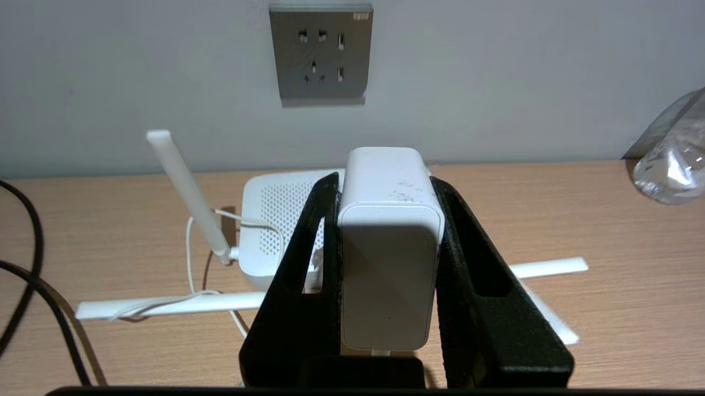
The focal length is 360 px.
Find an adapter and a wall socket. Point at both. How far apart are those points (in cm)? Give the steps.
Adapter: at (390, 242), depth ≈ 9.0 cm
Wall socket: at (322, 54), depth ≈ 30.8 cm
Gap in the image plane ≈ 14.3 cm
Depth gap = 30.8 − 9.0 = 21.8 cm
Distance = √(gap in the image plane² + depth gap²) = √(14.3² + 21.8²) = 26.1 cm
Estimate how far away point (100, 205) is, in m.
0.379
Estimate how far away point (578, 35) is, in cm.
33.2
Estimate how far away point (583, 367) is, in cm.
28.3
